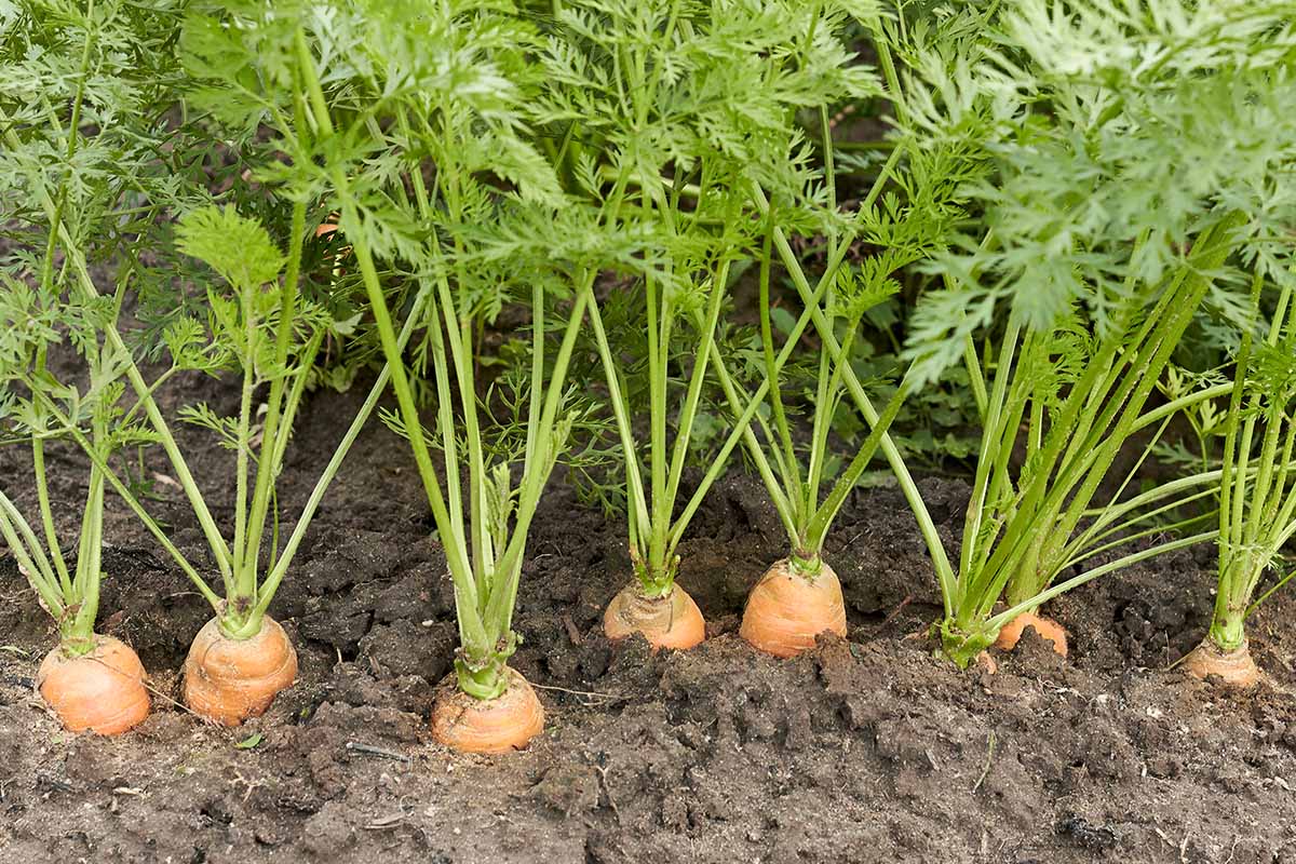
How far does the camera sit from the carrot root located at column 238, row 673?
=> about 0.658 m
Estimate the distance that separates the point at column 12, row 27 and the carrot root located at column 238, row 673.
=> about 0.236 m
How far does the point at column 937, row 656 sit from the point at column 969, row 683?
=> about 0.016 m
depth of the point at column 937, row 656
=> about 0.696 m
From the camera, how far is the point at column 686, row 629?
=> about 0.701 m
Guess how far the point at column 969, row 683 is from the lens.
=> about 0.688 m
